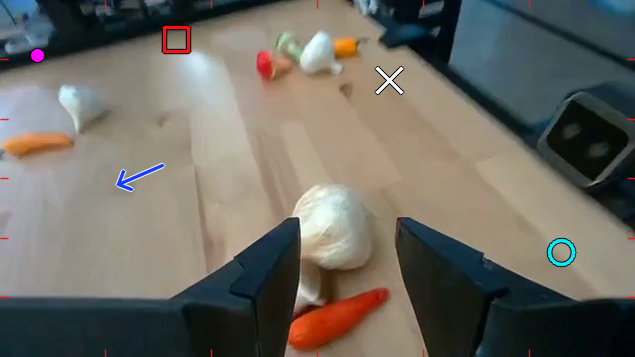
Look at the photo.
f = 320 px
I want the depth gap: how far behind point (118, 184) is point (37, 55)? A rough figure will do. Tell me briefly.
6 inches more distance.

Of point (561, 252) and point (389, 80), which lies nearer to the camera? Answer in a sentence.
Point (561, 252) is the nearer one.

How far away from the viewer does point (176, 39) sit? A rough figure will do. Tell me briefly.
Close to 17 inches.

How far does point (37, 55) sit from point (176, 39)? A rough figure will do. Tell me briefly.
About 7 inches.

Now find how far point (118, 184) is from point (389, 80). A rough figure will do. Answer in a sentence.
It's about 10 inches.

